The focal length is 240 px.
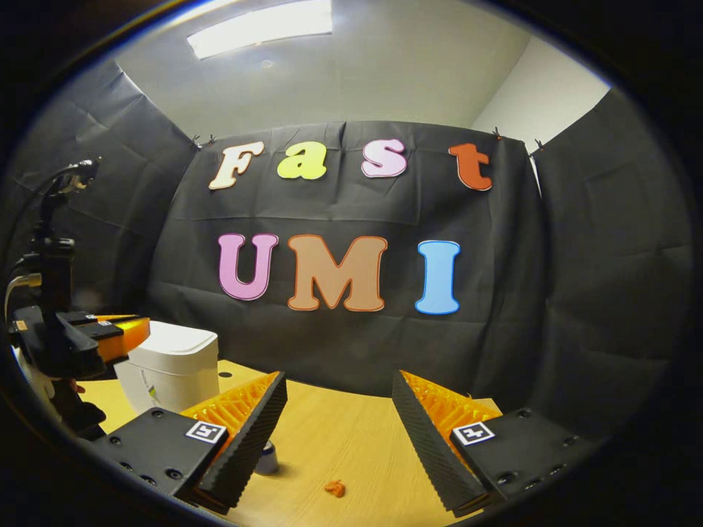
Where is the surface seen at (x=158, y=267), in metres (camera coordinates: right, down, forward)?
(-1.068, -0.010, 1.019)

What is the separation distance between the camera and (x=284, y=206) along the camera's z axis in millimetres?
961

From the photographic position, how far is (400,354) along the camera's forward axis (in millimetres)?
780

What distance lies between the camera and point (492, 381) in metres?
0.701

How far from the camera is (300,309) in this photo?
85.8 centimetres

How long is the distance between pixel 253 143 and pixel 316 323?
1.138 m

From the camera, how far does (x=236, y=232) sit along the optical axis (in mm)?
974

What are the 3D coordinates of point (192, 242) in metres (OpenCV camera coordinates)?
(-0.783, -0.141, 1.008)

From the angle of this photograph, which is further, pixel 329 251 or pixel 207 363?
pixel 329 251

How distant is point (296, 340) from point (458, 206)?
33.24 inches

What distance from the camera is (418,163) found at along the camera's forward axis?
0.892m

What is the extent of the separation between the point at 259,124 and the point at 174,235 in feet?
3.441

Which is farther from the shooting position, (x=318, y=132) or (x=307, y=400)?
(x=318, y=132)

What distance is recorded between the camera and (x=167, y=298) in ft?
3.167

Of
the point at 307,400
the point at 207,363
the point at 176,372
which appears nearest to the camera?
the point at 176,372

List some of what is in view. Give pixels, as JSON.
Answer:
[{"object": "crumpled paper", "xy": [335, 488]}, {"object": "partly hidden pop can", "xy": [267, 460]}]

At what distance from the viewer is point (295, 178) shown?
3.261 ft

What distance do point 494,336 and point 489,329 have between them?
0.136 ft
